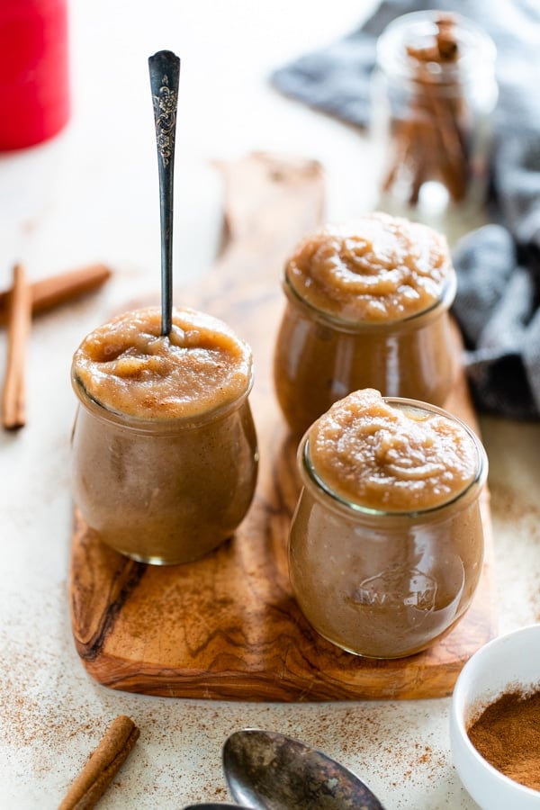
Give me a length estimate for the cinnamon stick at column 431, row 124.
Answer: About 3.8 inches
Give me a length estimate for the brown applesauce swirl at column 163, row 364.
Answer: About 2.5 inches
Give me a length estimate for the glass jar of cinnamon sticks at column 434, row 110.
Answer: About 4.0 inches
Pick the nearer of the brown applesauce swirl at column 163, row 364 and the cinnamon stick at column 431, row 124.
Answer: The brown applesauce swirl
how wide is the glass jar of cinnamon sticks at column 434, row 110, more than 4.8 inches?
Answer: No
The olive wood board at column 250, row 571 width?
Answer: About 6.0 inches
